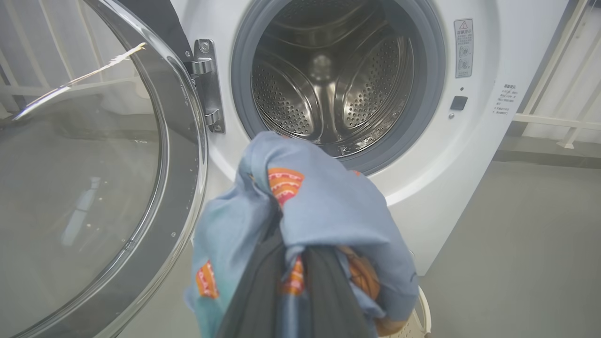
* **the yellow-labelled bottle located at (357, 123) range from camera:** can't see any yellow-labelled bottle
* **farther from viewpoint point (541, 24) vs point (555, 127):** point (555, 127)
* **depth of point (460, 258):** 63.1cm
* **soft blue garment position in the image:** (324, 207)
